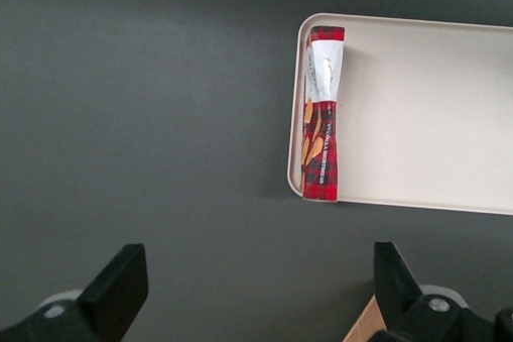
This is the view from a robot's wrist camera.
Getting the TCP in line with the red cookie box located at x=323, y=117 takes 0.058 m right and 0.005 m up.
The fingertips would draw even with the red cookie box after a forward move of 0.311 m.
